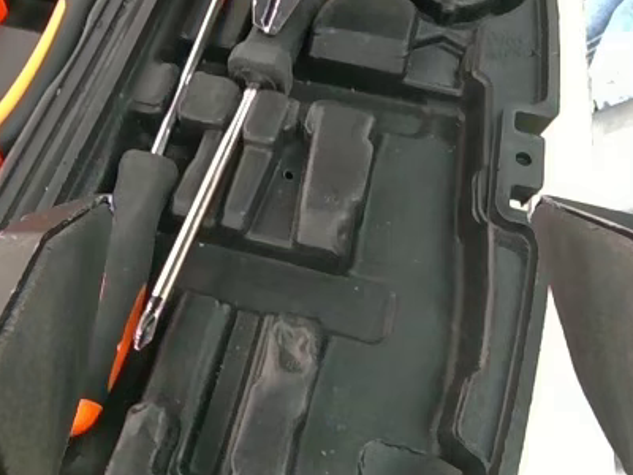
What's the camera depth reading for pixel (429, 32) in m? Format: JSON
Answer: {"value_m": 0.221}
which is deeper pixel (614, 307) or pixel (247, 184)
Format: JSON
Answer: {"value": "pixel (247, 184)"}
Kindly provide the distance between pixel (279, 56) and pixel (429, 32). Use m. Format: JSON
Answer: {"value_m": 0.057}
